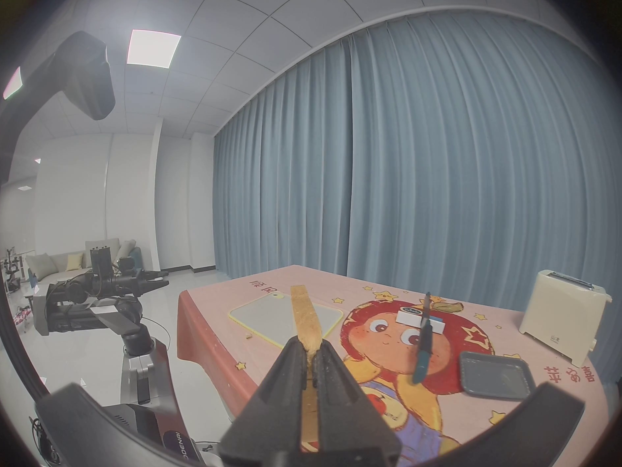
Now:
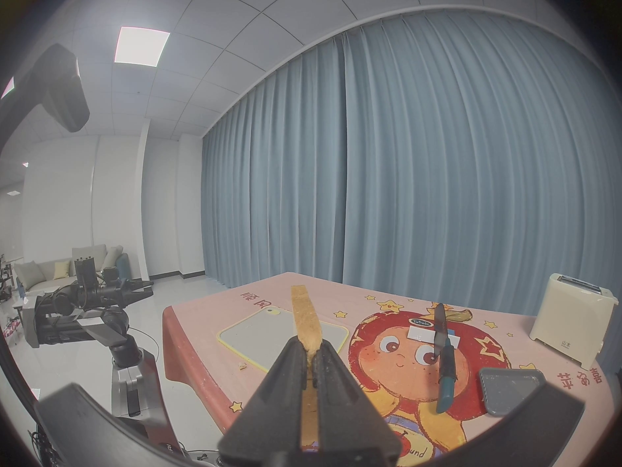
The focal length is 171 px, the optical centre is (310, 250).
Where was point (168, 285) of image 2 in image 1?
[179, 278]
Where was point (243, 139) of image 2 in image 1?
[254, 139]
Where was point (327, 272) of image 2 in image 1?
[332, 267]
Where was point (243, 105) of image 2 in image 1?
[254, 105]
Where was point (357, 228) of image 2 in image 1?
[361, 225]
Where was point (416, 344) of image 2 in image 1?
[403, 327]
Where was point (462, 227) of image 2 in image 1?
[463, 226]
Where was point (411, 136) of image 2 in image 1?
[415, 137]
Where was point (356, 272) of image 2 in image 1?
[360, 268]
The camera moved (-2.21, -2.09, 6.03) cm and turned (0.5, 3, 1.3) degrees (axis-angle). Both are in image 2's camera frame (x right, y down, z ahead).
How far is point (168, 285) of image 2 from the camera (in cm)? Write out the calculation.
Match in image 1: (179, 278)
Lens distortion: too large to triangulate
Depth by eye ≈ 248.1 cm
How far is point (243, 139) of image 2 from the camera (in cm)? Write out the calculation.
Match in image 1: (254, 139)
Lens distortion: too large to triangulate
Depth by eye ≈ 189.2 cm
